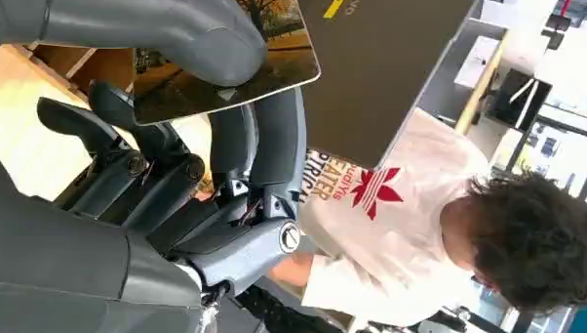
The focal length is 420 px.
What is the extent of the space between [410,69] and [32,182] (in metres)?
0.348

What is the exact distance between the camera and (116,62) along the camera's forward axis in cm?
26.1

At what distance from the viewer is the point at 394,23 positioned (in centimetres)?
39.2

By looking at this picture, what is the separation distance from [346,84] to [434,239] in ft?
1.978

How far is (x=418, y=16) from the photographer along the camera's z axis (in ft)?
1.248

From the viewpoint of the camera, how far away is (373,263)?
0.916 m

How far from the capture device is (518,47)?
287.3cm

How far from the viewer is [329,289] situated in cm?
90.8

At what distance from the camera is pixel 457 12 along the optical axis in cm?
36.0

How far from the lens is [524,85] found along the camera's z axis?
3.045m

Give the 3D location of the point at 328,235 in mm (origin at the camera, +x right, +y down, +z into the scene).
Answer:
(77, 157, 981)

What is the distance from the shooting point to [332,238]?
97.3cm

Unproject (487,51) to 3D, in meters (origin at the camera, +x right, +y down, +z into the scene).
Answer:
(1.261, -0.758, 2.817)

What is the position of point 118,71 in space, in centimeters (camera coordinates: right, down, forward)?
(-11.2, -6.0, 25.8)
